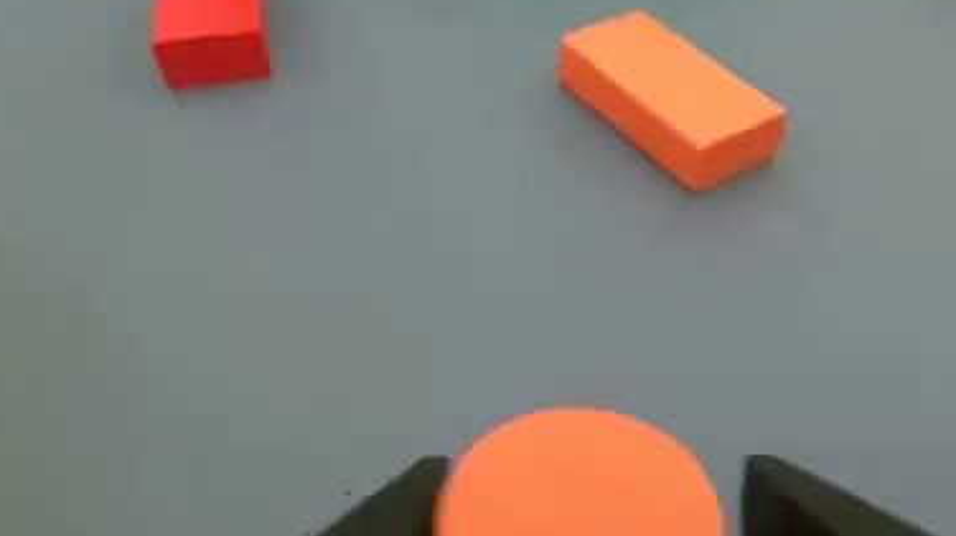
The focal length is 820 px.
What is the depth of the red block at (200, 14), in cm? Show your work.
Actual size ≈ 3.3 cm
Edge pixels: (154, 17), (265, 10)
Size in pixels = √((265 − 154)² + (17 − 10)²) = 111 px
Distance = focal length × actual size / size in pixels = 820 × 3.3 / 111 = 24.4 cm
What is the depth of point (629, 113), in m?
0.216
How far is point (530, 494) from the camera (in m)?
0.083
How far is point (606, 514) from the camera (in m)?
0.082
